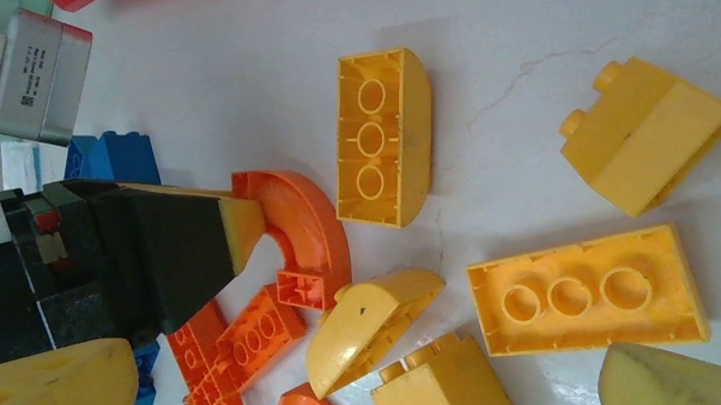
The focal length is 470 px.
1. Pulled directly away from the camera, would the long orange plastic brick at <270, 326> lead the way ahead of the yellow brick at <620, 288>?
yes
2. After a 90-degree clockwise rotation of the image, is the long orange plastic brick at <270, 326> positioned below or above the yellow brick at <620, 288>?
above
3. If columns are counted from the image's left edge, is the long orange plastic brick at <270, 326>'s column number minus the yellow brick at <620, 288>'s negative or positive?
negative
